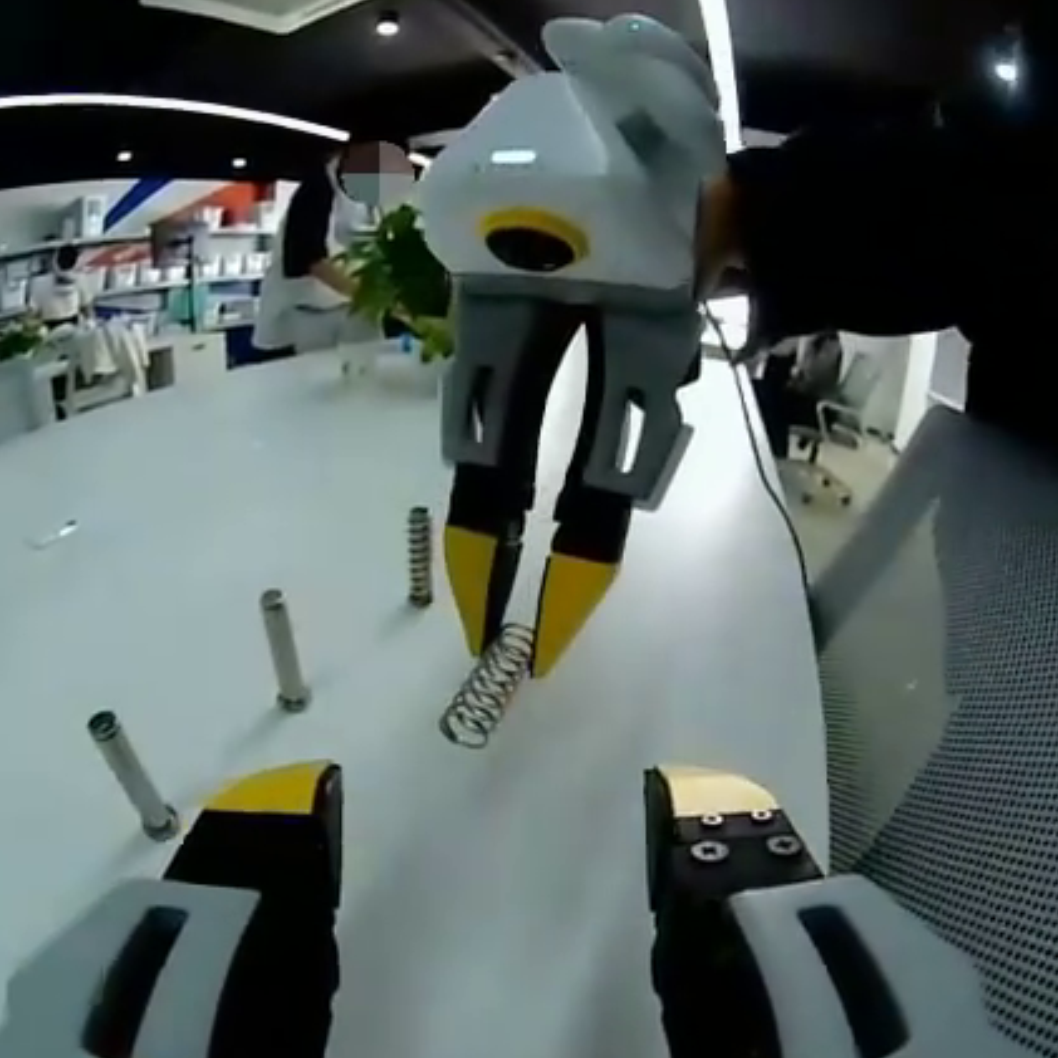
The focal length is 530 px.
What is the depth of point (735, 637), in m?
0.289
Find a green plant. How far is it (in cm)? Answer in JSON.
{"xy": [405, 285], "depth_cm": 73.9}
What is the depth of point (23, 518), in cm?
41.4
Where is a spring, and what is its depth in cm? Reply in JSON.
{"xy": [471, 717], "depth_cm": 17.1}
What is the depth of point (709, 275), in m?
0.167
